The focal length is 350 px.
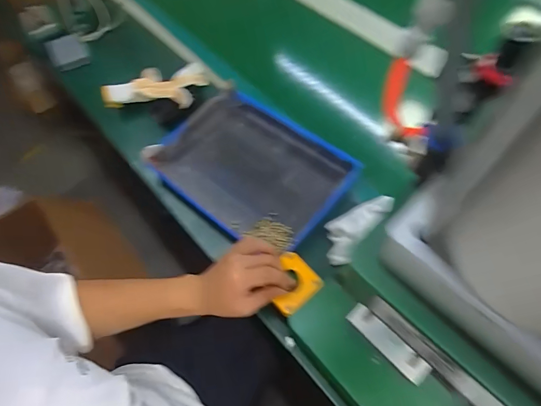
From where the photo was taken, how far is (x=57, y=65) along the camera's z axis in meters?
0.827

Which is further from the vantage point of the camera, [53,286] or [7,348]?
[53,286]

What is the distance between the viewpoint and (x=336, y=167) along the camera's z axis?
0.632m

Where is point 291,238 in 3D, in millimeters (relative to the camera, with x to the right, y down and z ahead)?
(35, 58, 576)

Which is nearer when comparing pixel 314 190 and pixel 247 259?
pixel 247 259

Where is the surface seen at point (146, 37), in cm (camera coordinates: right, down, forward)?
(-31.8, -42.5, 89.7)

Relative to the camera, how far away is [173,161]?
661 millimetres

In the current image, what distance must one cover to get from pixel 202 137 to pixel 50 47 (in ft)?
1.583

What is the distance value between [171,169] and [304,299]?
348 millimetres

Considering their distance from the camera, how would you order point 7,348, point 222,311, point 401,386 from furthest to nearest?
1. point 222,311
2. point 401,386
3. point 7,348

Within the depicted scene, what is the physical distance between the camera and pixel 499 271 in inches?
5.90

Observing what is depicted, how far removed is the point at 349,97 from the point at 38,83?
1.469 meters

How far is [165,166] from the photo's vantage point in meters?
0.655

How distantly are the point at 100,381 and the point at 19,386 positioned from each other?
80mm

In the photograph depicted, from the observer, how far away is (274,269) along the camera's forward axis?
457 millimetres

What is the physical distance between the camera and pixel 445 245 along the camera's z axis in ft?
0.523

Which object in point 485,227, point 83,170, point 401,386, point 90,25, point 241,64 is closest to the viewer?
point 485,227

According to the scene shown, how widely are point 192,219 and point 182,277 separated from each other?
0.446ft

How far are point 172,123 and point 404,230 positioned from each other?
0.627 m

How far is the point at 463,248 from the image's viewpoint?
155 mm

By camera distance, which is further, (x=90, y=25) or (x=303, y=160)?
(x=90, y=25)

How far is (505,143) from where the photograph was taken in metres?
0.104

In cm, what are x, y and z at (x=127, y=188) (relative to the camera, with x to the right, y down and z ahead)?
(-81.0, -8.4, 199.9)
